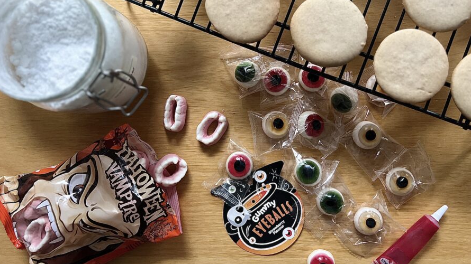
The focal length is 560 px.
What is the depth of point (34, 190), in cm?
48.7
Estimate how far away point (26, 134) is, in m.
0.52
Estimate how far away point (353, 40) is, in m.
0.44
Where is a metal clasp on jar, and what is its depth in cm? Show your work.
Position in the image: (125, 81)
Endpoints: (90, 85), (145, 99)
Size in the image = sqrt((145 - 90)^2 + (99 - 85)^2) = 57 px
Physical size: about 4.2 cm
Distance from the camera = focal length * physical size / size in the image = 560 * 4.2 / 57 = 41.3 cm
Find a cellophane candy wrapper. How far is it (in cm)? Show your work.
Position in the image: (85, 209)
Endpoints: (10, 239), (173, 188)
Size in the image = sqrt((173 - 10)^2 + (239 - 188)^2) = 171 px
Physical size: about 15.0 cm
Distance from the camera = focal length * physical size / size in the image = 560 * 15.0 / 171 = 49.1 cm
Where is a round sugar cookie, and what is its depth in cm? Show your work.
Position in the image: (328, 30)
Endpoints: (291, 22), (367, 38)
Size in the image = sqrt((367 - 291)^2 + (38 - 22)^2) = 78 px
Physical size: about 6.2 cm
Distance from the camera = focal length * physical size / size in the image = 560 * 6.2 / 78 = 44.5 cm
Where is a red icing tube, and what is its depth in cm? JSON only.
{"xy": [407, 247], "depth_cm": 49.4}
